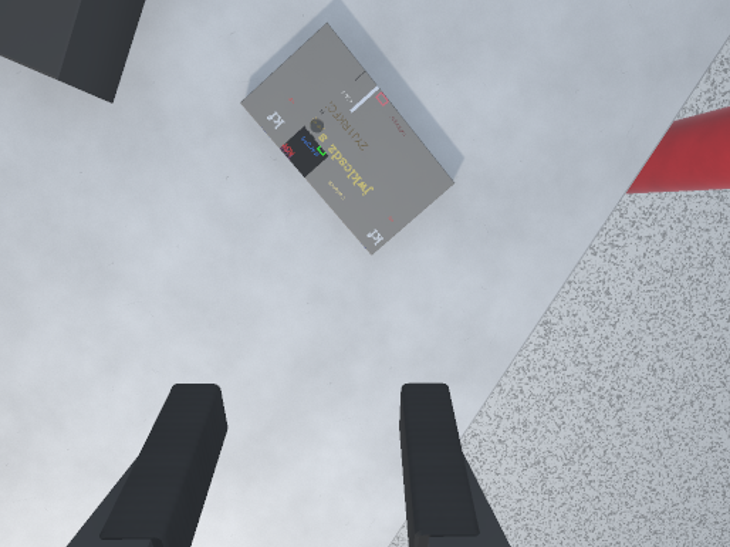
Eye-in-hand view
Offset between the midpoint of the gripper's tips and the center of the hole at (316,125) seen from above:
8.6 centimetres
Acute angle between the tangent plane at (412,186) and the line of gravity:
90 degrees
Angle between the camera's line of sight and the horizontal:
82 degrees
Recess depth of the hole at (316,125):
0.7 centimetres
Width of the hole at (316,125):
0.8 centimetres
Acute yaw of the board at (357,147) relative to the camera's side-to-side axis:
49 degrees
